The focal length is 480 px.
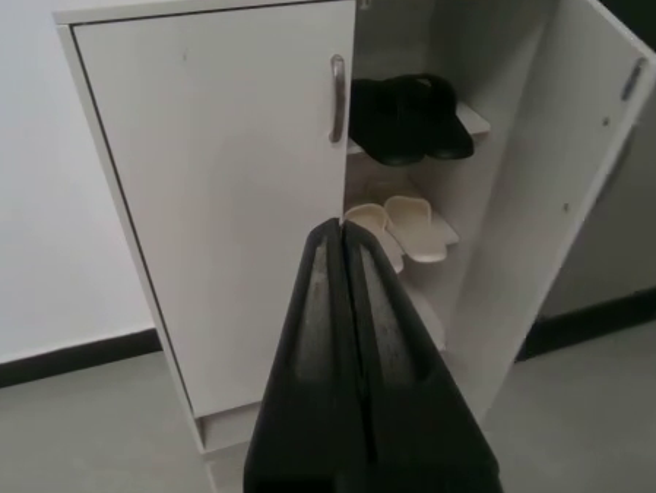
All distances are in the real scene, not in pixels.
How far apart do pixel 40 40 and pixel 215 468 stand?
84.3 cm

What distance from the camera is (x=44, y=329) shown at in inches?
39.75

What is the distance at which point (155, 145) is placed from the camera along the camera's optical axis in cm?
50.5

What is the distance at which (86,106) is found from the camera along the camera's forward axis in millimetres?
447

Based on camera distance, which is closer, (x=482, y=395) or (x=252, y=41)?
(x=252, y=41)

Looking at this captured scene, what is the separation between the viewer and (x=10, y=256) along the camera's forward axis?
87.5cm

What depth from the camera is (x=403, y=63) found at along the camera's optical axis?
0.915 metres

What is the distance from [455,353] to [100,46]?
87.9 centimetres

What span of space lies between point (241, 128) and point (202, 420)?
67.7 centimetres

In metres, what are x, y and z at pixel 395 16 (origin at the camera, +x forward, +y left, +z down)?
(0.855, -0.116, -0.403)

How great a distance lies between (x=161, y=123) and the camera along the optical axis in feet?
1.619

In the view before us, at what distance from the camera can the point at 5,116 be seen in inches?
28.57

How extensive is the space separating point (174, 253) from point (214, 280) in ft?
0.256

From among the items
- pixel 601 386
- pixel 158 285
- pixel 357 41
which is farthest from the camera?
pixel 601 386

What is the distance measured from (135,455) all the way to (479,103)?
0.957 meters

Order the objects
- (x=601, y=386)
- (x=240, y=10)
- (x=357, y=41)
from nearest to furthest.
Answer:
(x=240, y=10) < (x=357, y=41) < (x=601, y=386)

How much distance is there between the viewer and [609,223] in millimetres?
960

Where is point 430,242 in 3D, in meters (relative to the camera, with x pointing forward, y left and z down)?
(0.899, -0.186, -0.008)

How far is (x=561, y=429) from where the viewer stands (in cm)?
111.7

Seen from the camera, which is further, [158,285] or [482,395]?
[482,395]

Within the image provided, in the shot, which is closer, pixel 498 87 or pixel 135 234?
pixel 135 234

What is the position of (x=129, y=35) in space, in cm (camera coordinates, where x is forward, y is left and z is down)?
(43.0, 18.3, -19.3)

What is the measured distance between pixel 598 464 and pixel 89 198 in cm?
119.5
